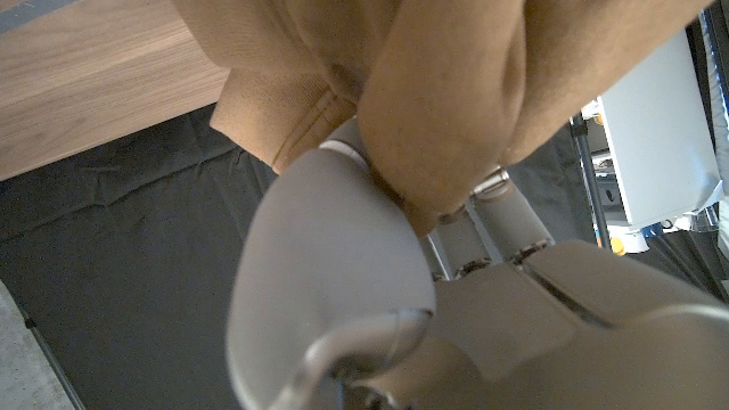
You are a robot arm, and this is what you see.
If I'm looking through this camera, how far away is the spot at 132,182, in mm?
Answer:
641 mm
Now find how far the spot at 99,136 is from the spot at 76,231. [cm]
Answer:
34.3 cm
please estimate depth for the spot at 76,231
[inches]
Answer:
26.6 in
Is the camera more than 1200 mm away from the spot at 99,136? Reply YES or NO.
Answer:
NO
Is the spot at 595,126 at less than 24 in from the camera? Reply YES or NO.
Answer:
NO
